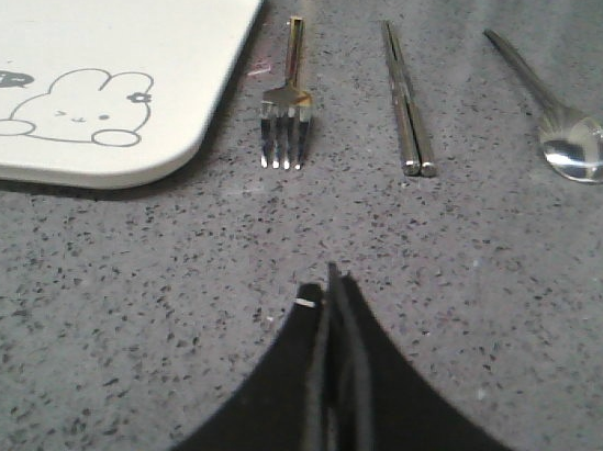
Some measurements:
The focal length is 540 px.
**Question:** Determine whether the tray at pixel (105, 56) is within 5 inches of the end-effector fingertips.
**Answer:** no

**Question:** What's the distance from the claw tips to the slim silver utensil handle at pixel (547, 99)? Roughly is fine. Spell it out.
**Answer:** nine inches

